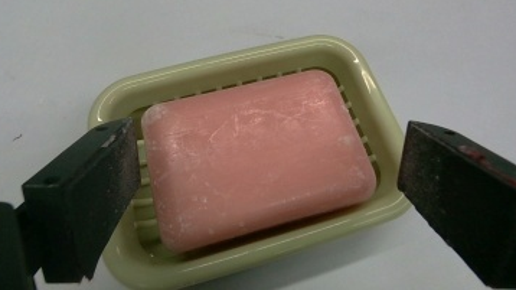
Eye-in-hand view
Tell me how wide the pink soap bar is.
about 51 mm
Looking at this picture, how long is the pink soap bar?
about 74 mm
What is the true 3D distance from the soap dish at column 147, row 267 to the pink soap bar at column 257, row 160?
about 52 mm
